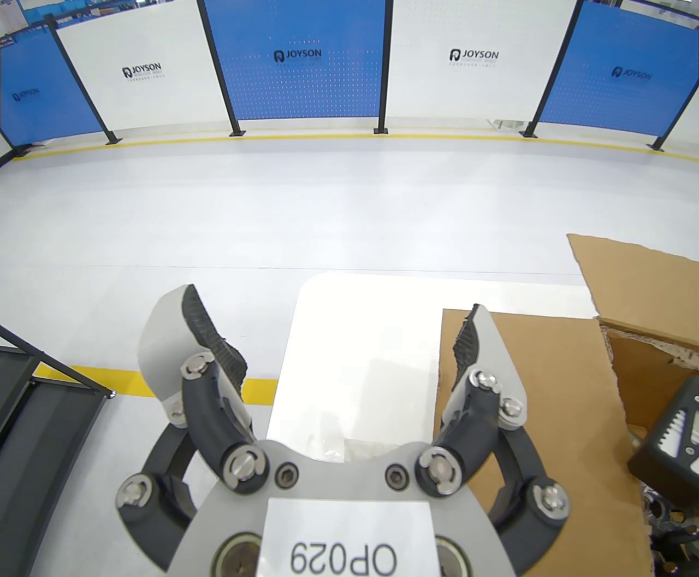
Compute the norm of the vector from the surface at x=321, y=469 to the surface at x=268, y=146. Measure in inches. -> About 108.5 in, straight-line.
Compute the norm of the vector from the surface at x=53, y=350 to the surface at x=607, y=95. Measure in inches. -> About 171.6 in, straight-line.
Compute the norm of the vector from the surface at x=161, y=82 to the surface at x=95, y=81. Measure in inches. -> About 26.5 in, straight-line.
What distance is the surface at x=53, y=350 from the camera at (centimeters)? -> Close to 107.3 cm.
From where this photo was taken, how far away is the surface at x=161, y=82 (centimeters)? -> The surface at x=161, y=82 sits about 227.3 cm away.
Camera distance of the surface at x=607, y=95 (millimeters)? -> It's about 2082 mm away.
